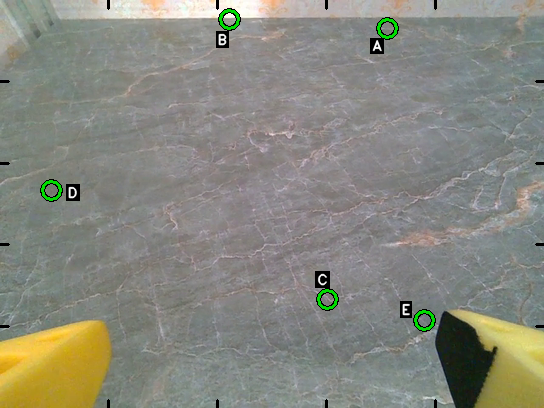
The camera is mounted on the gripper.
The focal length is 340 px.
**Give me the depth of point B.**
400 millimetres

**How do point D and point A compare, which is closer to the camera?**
point D

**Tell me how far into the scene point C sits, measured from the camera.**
176 millimetres

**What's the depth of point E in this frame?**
167 millimetres

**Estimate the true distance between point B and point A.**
183 millimetres

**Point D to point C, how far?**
202 millimetres

